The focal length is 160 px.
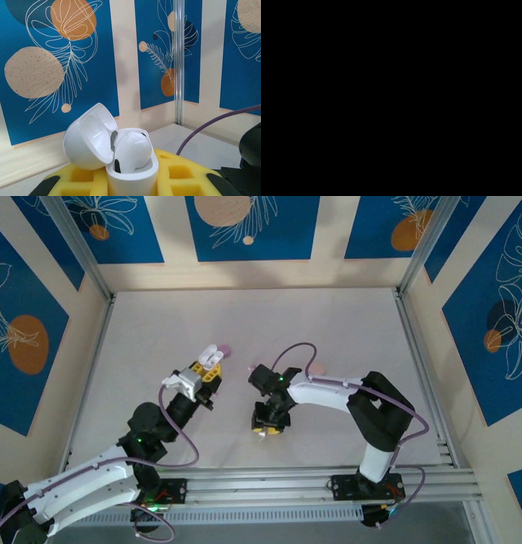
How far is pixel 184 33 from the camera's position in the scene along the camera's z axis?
2.815 feet

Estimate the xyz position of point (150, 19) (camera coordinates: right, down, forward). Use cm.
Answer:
(9.9, -37.9, 77.3)

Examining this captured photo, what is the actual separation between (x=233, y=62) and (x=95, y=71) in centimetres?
59.2

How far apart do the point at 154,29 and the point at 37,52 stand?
0.539 metres

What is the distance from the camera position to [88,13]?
0.606m

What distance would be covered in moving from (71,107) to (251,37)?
75.4 cm

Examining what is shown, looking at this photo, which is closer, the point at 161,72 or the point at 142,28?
the point at 142,28

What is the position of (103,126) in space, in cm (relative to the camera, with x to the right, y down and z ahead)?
(-1.4, 1.5, 8.2)

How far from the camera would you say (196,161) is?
1.931ft

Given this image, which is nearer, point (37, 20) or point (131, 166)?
point (131, 166)

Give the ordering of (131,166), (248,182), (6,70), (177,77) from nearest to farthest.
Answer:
(131,166), (248,182), (6,70), (177,77)

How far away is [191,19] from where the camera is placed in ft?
2.669

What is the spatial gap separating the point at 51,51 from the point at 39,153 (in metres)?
0.371

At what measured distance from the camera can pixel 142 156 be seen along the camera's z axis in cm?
6.3

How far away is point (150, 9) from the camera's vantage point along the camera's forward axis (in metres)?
0.764

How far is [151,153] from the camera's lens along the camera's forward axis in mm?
67

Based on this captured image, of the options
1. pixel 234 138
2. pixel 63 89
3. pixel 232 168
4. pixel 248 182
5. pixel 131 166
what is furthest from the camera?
pixel 234 138

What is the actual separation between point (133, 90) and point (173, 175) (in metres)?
0.709

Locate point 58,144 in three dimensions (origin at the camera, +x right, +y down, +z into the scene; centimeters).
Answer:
(-27.9, 18.1, 61.3)

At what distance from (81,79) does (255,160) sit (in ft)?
1.897

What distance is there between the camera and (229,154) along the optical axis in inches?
24.13

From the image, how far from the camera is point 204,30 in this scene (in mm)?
768

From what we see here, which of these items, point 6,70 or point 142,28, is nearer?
point 6,70
